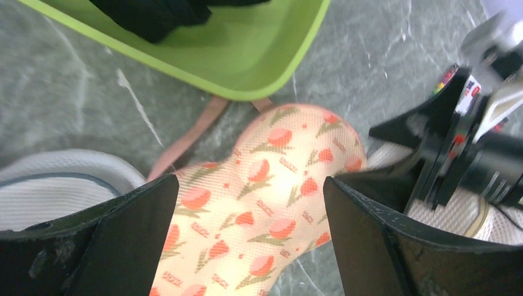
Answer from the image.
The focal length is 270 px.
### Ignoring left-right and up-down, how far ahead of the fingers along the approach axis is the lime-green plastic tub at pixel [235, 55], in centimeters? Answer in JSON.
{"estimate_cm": 23}

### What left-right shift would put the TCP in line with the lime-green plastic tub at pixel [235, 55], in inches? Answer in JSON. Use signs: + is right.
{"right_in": -1}

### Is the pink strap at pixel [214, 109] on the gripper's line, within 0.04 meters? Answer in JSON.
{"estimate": false}

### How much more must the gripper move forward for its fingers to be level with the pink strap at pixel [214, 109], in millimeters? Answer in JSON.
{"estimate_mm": 165}

